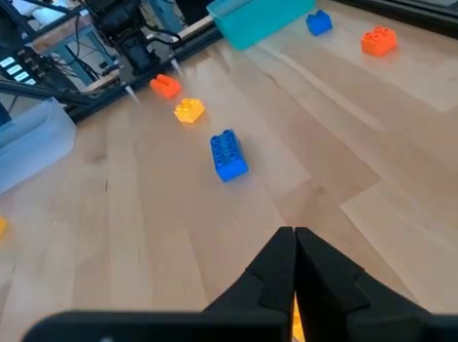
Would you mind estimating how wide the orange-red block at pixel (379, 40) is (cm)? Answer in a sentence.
Side to side, the width of the orange-red block at pixel (379, 40) is about 4.3 cm.
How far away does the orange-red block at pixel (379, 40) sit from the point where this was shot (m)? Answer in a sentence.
The estimated depth of the orange-red block at pixel (379, 40) from the camera is 0.430 m.
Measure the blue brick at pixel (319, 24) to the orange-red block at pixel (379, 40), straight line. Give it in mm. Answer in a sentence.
A straight line from the blue brick at pixel (319, 24) to the orange-red block at pixel (379, 40) would be 143 mm long.
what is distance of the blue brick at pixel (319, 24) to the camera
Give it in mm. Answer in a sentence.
The z-distance from the camera to the blue brick at pixel (319, 24) is 539 mm.
